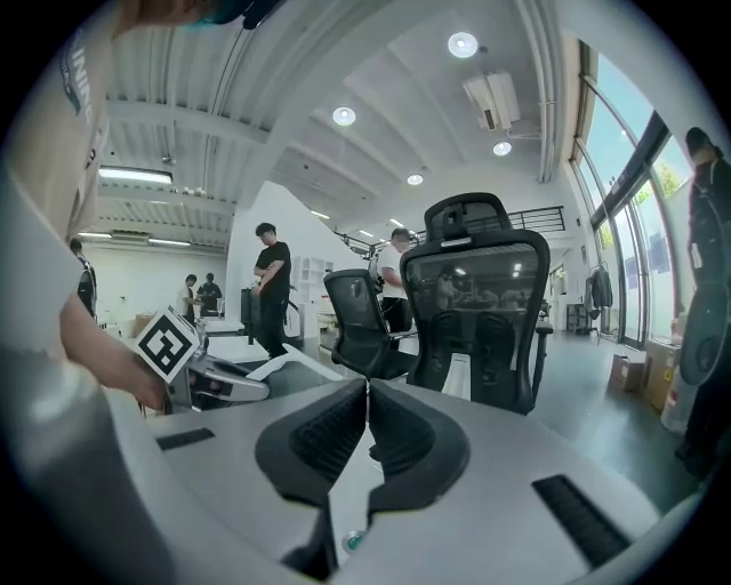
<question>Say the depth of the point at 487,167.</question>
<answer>~161 inches</answer>
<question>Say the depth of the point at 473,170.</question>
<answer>~173 inches</answer>
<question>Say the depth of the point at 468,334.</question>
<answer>~22 inches</answer>
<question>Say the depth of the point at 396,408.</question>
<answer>~3 inches</answer>
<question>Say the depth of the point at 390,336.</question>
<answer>~33 inches</answer>
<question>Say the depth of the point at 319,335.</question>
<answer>~153 inches</answer>
